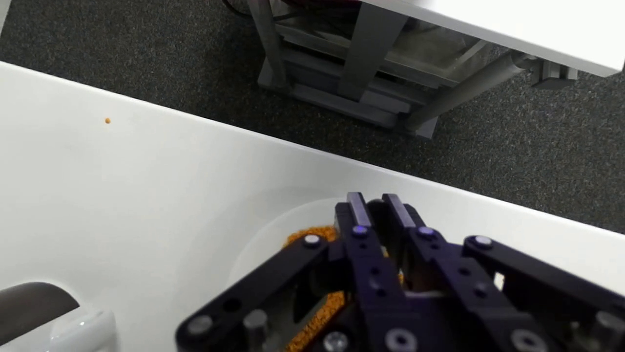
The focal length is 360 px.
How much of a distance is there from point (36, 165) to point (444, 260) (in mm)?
317

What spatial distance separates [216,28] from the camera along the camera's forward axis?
1165 mm

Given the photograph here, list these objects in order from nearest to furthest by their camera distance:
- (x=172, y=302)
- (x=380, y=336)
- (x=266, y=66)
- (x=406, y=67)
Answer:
(x=380, y=336), (x=172, y=302), (x=406, y=67), (x=266, y=66)

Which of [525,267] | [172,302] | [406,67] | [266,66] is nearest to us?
[525,267]

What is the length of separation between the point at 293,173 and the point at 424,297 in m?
0.19

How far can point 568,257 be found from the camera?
0.28 m

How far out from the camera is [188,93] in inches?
45.45

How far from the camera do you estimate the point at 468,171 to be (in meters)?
1.17

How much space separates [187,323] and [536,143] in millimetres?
1349

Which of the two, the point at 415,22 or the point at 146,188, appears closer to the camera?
the point at 146,188

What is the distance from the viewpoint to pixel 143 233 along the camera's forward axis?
0.28m

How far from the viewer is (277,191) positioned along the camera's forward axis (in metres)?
0.28

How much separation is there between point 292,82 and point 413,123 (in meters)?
0.39

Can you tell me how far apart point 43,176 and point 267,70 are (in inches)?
34.89

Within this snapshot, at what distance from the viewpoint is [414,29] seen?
909 mm

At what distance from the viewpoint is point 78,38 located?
1.16 metres

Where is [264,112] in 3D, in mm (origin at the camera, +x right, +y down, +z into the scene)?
(-158, -213, 1157)

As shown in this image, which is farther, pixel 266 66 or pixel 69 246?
pixel 266 66

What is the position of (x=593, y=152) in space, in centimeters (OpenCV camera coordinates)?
(93.9, -8.1, 118.1)

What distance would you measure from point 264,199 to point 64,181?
6.33 inches

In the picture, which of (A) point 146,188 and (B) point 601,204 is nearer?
(A) point 146,188

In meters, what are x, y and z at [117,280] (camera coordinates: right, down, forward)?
(-0.155, 0.082, 0.279)

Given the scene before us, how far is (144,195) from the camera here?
0.28 m
